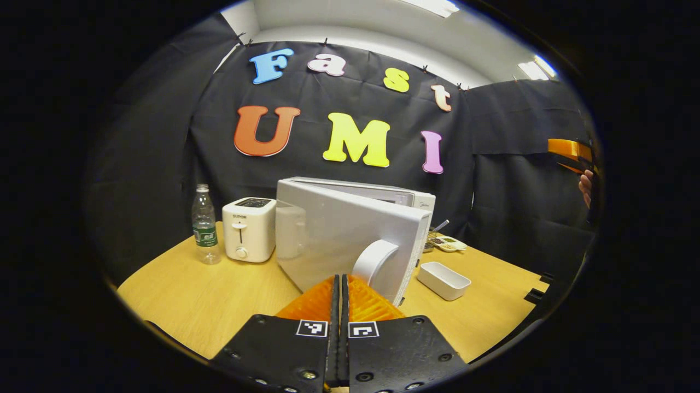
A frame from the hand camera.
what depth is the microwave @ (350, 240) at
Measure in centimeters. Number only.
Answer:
17.4
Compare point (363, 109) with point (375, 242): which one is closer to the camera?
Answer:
point (375, 242)
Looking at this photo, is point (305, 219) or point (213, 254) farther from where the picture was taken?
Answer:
point (213, 254)
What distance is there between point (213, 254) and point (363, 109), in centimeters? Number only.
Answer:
94.5
